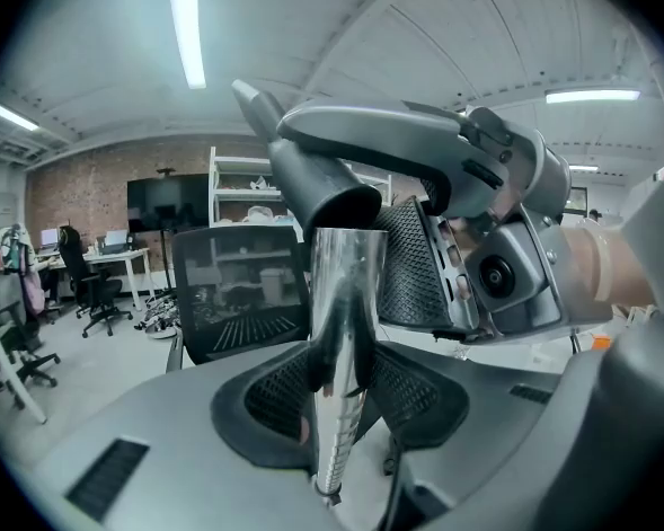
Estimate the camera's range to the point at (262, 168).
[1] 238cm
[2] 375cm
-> 1
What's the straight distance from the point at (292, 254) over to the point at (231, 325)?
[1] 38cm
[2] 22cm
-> 1
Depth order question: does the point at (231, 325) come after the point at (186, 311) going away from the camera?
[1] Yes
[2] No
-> 1
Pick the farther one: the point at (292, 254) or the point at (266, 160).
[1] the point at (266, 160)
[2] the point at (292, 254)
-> 1
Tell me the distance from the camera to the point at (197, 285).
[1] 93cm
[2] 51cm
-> 2
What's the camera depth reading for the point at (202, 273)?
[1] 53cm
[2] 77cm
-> 1
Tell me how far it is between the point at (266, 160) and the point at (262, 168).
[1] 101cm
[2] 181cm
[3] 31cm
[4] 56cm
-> 3
